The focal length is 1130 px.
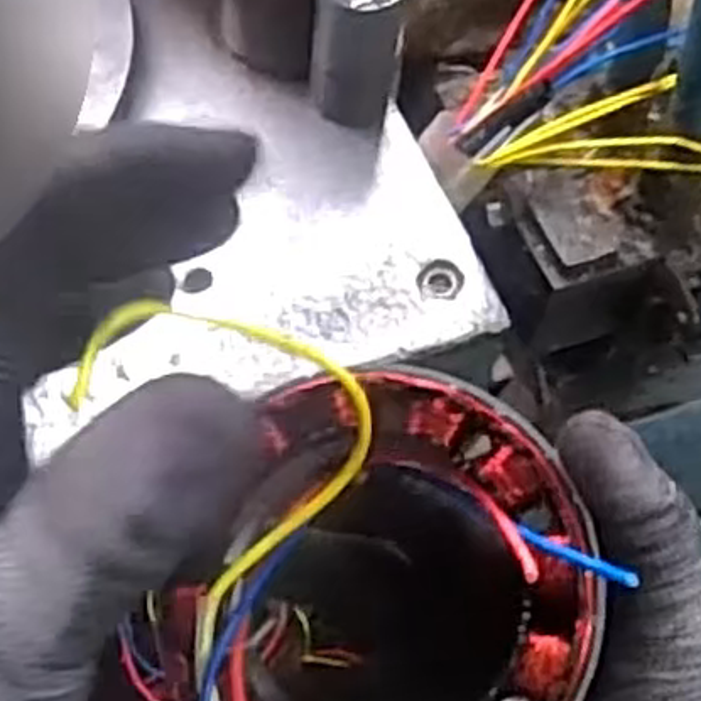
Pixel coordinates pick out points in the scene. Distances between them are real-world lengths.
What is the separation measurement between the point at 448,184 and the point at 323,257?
0.476 ft

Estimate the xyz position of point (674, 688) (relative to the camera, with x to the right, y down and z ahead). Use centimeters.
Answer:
(8.1, 8.4, 28.4)

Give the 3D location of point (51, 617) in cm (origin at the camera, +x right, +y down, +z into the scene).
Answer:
(-4.9, 4.3, 18.1)

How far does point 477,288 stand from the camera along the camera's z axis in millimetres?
487

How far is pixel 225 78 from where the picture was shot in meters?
0.537

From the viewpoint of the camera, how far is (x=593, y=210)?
24.31 inches

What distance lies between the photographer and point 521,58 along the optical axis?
628mm

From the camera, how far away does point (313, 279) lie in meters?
0.486

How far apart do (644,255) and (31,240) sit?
46.7 centimetres

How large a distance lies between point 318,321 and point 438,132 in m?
0.187

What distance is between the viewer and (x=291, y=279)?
485mm

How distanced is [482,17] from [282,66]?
0.208 m

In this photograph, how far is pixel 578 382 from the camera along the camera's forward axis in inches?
27.70

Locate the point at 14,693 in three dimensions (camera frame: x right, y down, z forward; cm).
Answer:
(-5.6, 5.7, 18.5)

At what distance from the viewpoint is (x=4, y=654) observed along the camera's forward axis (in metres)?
0.183

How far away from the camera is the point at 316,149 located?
527 mm

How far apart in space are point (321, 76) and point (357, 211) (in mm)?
64
